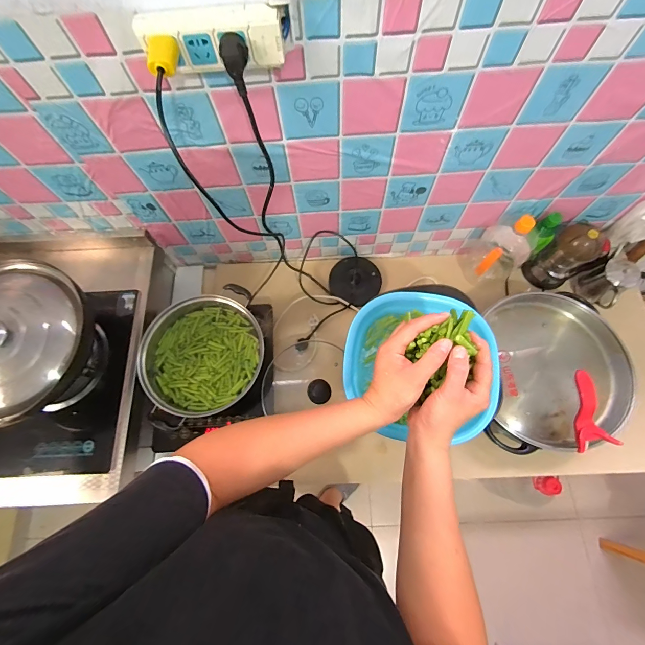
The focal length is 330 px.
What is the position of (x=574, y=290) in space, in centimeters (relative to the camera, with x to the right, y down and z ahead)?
(74.8, -9.6, 96.4)

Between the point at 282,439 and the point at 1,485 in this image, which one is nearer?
the point at 282,439

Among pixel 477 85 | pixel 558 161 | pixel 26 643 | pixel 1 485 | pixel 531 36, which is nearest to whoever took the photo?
pixel 26 643

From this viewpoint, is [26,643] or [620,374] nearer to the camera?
[26,643]

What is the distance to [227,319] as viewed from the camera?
2.681 ft

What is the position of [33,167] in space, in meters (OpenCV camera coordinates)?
(-0.546, -0.292, 0.615)

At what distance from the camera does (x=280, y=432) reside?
37.9 cm

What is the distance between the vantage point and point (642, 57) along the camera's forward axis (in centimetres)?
47.0

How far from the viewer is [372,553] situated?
1.863ft

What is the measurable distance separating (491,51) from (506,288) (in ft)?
2.151

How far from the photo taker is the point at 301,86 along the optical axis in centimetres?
49.0

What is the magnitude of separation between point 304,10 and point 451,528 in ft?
2.063

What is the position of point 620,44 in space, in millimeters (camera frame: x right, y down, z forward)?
(416, -387, 453)

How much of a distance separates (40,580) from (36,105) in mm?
640

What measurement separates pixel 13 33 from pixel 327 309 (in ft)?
2.385

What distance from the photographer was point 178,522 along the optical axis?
0.294 metres

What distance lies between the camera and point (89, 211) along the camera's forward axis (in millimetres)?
745

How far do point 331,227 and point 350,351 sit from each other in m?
0.416

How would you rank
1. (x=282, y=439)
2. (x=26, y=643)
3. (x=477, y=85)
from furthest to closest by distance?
1. (x=477, y=85)
2. (x=282, y=439)
3. (x=26, y=643)

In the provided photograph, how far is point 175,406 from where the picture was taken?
2.425ft

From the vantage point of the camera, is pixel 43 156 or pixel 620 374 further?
pixel 620 374

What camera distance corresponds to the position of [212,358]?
78.6 cm

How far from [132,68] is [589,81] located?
26.66 inches
